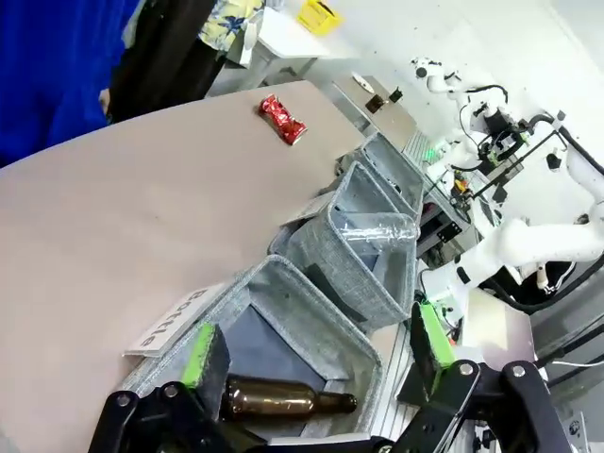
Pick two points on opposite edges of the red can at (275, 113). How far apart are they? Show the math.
True size ≈ 12.0 cm
Edges: (262, 100), (299, 137)
Size in the image = √((299 − 262)² + (137 − 100)²) = 52 px
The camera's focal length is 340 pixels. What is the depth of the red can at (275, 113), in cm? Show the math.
Distance = focal length × true size / size in the image = 340 × 12.0 / 52 = 78.5 cm
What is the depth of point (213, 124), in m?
0.62
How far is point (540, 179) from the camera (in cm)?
283.3
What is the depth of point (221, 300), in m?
0.34
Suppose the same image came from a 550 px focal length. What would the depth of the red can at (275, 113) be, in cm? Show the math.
Distance = focal length × true size / size in the image = 550 × 12.0 / 52 = 126.9 cm
